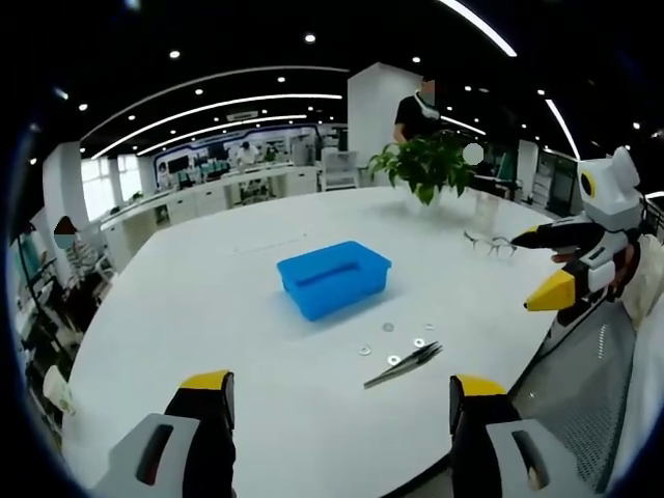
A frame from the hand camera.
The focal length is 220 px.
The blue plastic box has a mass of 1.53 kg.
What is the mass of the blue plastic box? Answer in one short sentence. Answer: The blue plastic box has a mass of 1.53 kg.
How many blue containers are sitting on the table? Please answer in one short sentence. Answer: There is one blue container on the table.
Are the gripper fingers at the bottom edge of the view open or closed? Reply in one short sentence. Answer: The gripper is open.
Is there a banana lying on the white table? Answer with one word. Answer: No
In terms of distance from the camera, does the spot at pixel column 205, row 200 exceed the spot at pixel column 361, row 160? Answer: Nope
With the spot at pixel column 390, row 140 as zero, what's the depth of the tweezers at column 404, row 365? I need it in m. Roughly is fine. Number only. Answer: -2.5
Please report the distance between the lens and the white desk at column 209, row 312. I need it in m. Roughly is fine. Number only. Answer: 0.3
